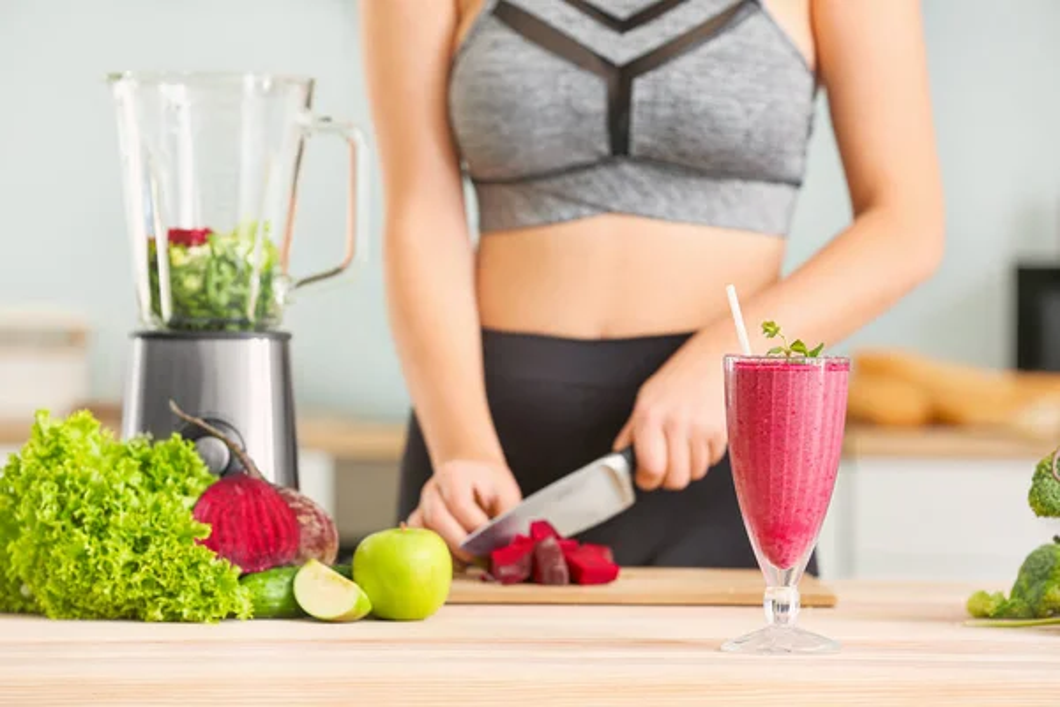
Prompt: I'm wondering how far the spot at pixel x=414, y=601 is from the green apple at x=403, y=573.
Response: ~0.02 m.

Prompt: I'm wondering how far the tall smoothie glass at x=785, y=476 is from the blender at x=221, y=253.
Response: ~0.57 m.

Prompt: I'm wondering how far the spot at pixel x=6, y=598 is from the red beet at x=295, y=502.
Response: ~0.22 m.

